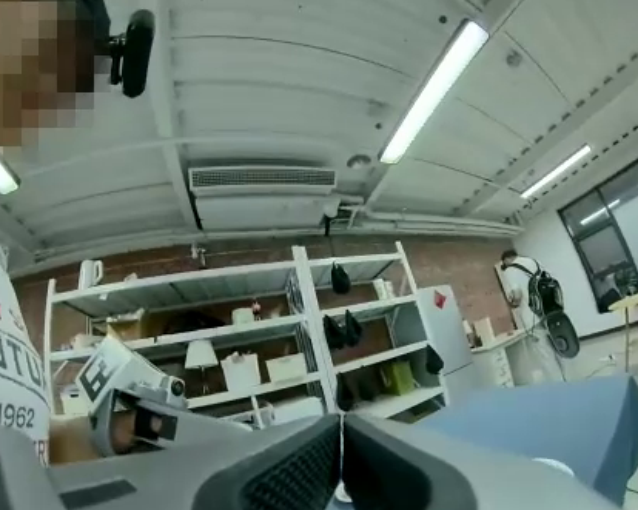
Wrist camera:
closer one? the spot at (332, 335) / the spot at (512, 365)
[A] the spot at (512, 365)
[B] the spot at (332, 335)
B

Seen from the camera, which is farther off, the spot at (472, 222) or the spot at (227, 168)?
[A] the spot at (472, 222)
[B] the spot at (227, 168)
A

Say how much deeper the spot at (503, 330) sits than the spot at (222, 315).
[A] 0.50 m
[B] 0.89 m
[C] 0.29 m
[D] 1.56 m
B

Range to the spot at (426, 361)?
[A] 4.74 m
[B] 1.76 m
[C] 7.76 m
[D] 2.89 m
B

